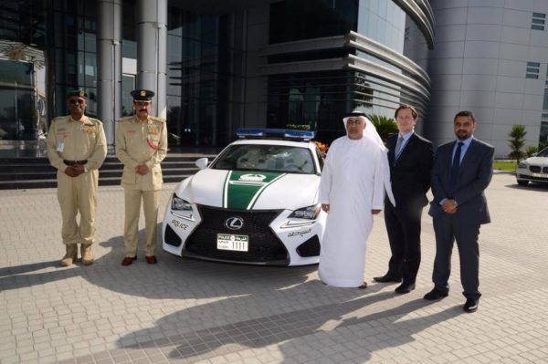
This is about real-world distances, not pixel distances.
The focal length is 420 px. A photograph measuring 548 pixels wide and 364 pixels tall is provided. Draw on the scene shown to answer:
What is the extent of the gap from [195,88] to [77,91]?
18.9m

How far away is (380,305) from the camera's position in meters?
4.26

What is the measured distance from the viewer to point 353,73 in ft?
67.6

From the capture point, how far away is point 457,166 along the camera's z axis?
4.23 meters

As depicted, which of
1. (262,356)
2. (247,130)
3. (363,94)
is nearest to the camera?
(262,356)

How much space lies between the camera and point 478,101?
1441 inches

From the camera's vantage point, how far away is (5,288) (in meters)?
4.22

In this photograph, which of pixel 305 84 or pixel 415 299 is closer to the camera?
pixel 415 299

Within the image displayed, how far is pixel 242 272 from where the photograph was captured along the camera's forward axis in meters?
4.97

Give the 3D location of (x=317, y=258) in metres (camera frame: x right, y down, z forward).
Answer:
(0.48, 0.84, 4.65)

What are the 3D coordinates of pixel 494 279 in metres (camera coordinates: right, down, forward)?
(2.71, 1.20, 5.21)

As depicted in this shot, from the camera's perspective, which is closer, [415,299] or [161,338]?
[161,338]

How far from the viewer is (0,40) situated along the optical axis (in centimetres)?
1703

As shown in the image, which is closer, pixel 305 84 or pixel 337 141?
pixel 337 141

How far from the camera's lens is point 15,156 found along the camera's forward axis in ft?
39.3

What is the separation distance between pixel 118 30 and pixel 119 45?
516 millimetres

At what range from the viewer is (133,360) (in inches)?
119

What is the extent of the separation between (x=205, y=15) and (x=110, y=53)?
9.70 m

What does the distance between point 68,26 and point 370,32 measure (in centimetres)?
1432

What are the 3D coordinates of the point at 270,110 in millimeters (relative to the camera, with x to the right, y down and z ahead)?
(-182, -4064, 24188)

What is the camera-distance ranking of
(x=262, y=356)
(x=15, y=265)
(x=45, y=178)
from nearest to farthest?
(x=262, y=356), (x=15, y=265), (x=45, y=178)

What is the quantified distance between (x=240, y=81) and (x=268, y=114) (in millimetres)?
2594

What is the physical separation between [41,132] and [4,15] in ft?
15.9
